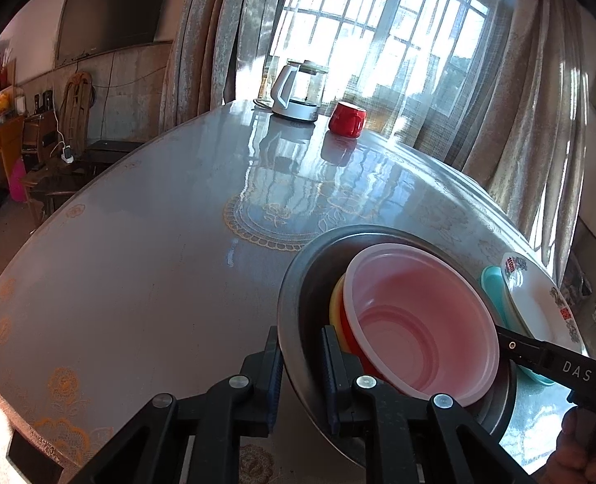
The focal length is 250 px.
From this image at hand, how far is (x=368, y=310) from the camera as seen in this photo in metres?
0.162

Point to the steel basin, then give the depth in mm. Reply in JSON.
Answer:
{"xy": [300, 275], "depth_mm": 131}

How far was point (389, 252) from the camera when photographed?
15.5 centimetres

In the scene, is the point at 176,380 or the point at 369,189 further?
the point at 369,189

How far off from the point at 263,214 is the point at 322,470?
0.232 meters

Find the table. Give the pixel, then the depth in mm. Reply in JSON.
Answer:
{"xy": [139, 267], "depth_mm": 172}

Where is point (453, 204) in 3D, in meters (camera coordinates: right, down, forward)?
(0.348, -0.092, 0.486)

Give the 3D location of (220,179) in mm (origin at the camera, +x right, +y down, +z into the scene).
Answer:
(-96, -80, 300)

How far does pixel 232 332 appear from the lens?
0.154 m

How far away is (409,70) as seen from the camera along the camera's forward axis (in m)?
0.856

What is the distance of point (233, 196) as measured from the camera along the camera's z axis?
0.276 m

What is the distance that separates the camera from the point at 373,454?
46mm

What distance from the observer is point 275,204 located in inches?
11.14

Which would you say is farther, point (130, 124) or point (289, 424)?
point (130, 124)

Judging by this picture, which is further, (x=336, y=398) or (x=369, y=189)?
(x=369, y=189)

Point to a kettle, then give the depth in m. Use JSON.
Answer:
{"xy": [296, 91], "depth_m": 0.604}

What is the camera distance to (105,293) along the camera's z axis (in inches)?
5.72

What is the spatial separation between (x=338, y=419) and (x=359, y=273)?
0.090 m

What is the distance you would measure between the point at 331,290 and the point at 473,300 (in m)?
0.100

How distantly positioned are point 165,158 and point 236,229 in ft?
0.636
